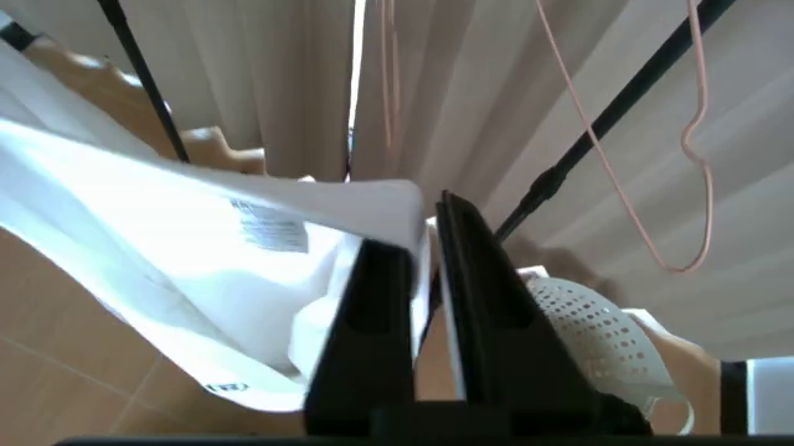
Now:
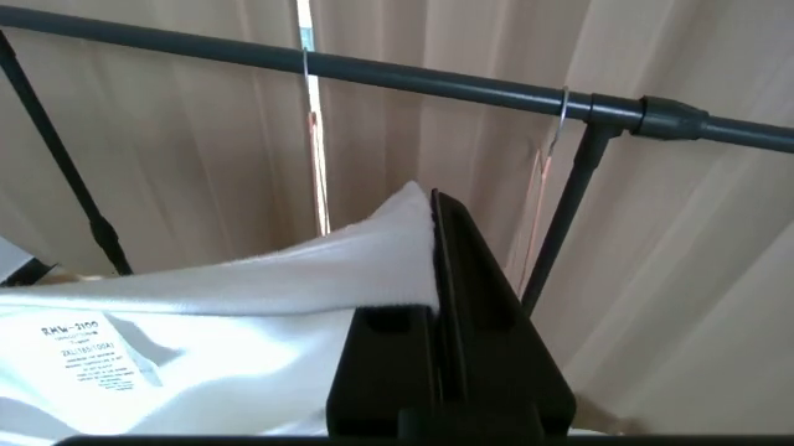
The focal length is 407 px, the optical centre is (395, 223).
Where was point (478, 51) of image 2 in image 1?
out of view
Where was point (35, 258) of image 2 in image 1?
[15, 22]
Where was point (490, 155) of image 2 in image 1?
out of view
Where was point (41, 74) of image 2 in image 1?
out of view
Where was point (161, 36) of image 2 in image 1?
out of view
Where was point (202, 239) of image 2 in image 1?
[213, 25]
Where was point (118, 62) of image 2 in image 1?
out of view
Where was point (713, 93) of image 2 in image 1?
out of view
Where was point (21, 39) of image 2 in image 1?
out of view
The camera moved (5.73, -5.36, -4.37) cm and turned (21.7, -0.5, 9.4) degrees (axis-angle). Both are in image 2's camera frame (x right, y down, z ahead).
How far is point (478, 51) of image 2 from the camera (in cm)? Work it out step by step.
Same point in image 1: out of view, so can't triangulate
Depth: about 59.4 cm
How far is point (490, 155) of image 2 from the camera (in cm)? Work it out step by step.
Same point in image 1: out of view, so can't triangulate
Depth: about 71.6 cm
